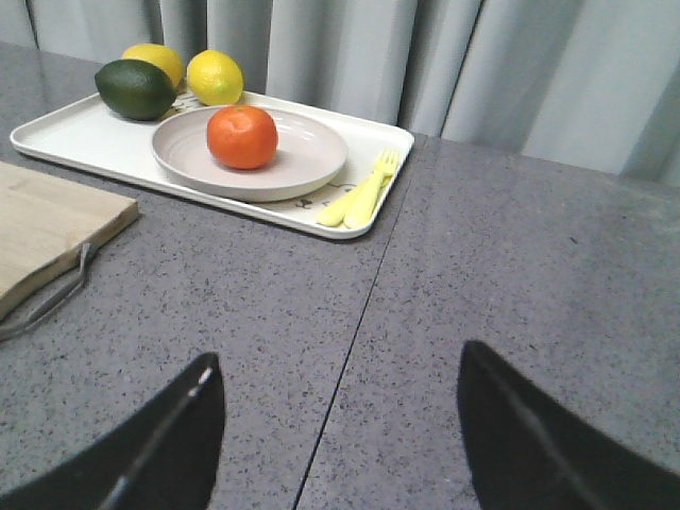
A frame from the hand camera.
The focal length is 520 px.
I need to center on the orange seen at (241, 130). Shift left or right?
left
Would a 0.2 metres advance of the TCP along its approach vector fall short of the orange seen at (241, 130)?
yes
